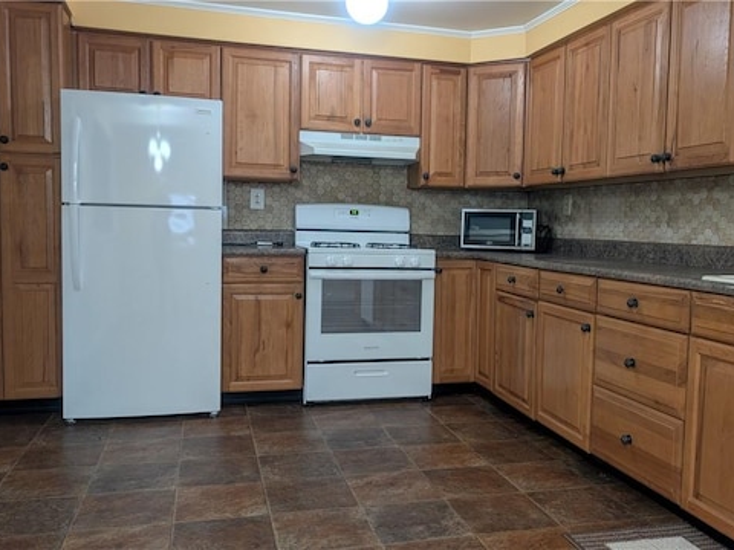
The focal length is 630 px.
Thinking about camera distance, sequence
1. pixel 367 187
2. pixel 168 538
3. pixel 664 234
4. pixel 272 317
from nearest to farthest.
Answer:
pixel 168 538 → pixel 664 234 → pixel 272 317 → pixel 367 187

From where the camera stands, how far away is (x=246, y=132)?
12.3 ft

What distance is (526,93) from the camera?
12.4ft

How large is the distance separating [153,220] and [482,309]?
1.90 m

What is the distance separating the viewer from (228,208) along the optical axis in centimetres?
403

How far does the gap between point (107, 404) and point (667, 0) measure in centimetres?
322

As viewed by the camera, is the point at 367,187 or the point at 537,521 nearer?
the point at 537,521

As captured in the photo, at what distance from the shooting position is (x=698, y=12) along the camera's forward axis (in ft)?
7.91

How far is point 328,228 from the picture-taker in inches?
161

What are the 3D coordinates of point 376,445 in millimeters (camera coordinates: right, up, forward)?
(49, -802, 2974)

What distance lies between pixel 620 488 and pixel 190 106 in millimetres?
2678

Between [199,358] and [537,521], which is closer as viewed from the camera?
[537,521]

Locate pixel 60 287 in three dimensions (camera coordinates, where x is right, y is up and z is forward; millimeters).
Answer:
(-1576, -67, 3365)

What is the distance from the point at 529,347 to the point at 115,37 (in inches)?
111

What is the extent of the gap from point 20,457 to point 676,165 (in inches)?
120

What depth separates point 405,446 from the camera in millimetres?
2957

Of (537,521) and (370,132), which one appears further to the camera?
(370,132)

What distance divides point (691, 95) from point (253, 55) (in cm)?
242

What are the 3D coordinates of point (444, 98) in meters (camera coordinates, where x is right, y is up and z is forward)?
(0.49, 1.12, 3.98)

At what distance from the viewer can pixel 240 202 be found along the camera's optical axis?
4039 mm

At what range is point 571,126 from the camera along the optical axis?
10.9ft

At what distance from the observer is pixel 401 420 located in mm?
3356

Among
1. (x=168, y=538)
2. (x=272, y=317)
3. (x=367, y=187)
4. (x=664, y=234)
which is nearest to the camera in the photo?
(x=168, y=538)
